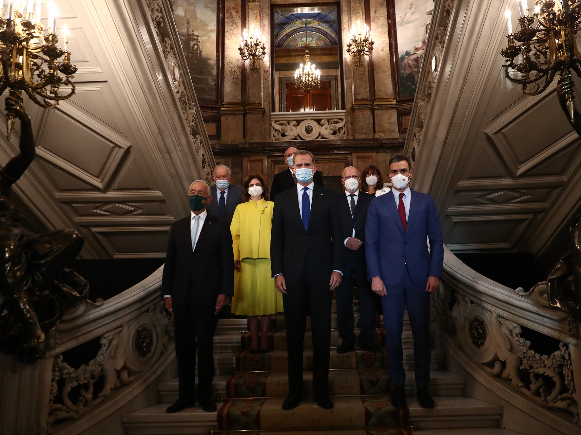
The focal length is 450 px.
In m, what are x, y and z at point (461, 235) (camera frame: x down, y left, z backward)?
(0.26, -2.43, -6.33)

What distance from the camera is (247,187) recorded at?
4214mm

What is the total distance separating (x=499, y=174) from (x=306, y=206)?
3.46m

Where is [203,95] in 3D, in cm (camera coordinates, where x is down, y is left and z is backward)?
(-277, 197, -1023)

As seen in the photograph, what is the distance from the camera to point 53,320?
2505mm

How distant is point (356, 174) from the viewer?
3907mm

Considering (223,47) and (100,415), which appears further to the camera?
(223,47)

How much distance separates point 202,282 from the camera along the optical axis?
10.1ft

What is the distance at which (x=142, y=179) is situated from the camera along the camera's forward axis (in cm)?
585

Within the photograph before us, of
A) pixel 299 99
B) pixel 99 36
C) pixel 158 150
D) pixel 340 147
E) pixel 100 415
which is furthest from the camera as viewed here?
pixel 299 99

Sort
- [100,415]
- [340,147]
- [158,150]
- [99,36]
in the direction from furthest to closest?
[340,147] > [158,150] > [99,36] > [100,415]

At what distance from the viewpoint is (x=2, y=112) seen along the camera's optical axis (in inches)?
196

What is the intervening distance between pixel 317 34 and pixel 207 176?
8511mm

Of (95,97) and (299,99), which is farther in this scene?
(299,99)

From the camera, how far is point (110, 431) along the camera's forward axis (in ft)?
9.36

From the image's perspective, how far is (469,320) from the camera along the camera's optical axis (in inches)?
130

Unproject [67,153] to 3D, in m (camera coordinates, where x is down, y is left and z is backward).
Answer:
(-0.79, 2.74, -5.60)

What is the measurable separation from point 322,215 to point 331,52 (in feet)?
37.9

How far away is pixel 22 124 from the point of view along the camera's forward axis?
286 centimetres

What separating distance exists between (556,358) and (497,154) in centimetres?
327

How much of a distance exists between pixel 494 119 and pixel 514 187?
1125 millimetres

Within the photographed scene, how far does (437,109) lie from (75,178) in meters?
4.51
